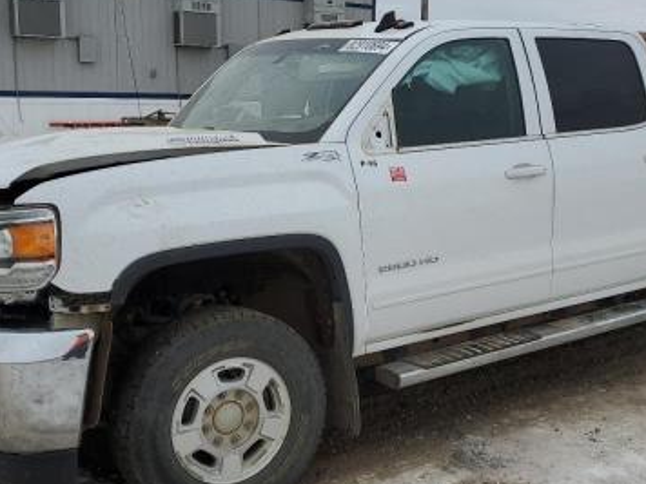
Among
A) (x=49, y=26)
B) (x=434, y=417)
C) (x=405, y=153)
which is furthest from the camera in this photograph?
(x=49, y=26)

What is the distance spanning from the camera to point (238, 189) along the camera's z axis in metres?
3.64

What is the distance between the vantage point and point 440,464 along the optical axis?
14.0 feet

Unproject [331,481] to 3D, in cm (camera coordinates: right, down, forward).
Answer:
(4, 106, 414)

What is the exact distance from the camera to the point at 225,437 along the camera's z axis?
3.68 metres

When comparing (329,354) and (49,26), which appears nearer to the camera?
(329,354)

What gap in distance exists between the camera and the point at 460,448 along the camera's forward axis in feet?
14.6

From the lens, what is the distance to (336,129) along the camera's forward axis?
399 cm

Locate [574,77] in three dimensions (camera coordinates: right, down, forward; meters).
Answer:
(1.33, -0.88, 4.93)

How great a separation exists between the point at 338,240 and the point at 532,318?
163 cm

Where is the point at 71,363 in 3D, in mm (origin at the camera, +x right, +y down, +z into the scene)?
(-865, 420, 3275)

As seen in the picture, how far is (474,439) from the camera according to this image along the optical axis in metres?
4.56

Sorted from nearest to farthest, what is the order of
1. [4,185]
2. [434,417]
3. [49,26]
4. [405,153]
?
[4,185], [405,153], [434,417], [49,26]

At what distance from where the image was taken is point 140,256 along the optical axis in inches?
133

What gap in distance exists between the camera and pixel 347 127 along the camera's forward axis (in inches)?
157

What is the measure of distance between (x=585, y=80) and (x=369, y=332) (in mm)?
1974

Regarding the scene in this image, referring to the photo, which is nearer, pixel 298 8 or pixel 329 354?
pixel 329 354

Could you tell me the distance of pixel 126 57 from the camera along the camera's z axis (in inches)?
920

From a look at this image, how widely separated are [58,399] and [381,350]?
150 cm

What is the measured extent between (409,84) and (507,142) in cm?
60

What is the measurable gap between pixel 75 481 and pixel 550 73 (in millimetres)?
3041

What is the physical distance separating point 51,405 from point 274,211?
42.8 inches

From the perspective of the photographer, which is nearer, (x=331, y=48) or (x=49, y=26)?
(x=331, y=48)
